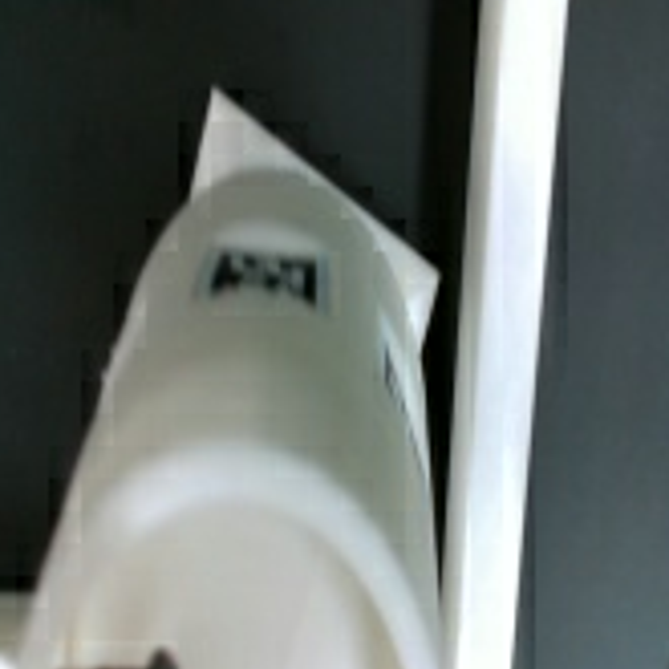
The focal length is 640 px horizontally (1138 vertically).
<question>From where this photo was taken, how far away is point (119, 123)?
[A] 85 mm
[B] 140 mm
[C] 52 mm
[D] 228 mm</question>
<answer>[D]</answer>
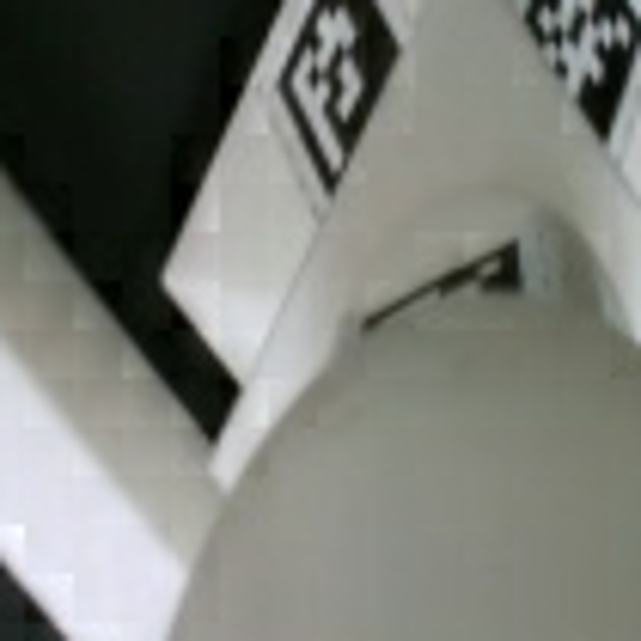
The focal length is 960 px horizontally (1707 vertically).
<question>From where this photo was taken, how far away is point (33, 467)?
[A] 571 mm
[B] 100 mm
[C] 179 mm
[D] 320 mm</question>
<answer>[C]</answer>
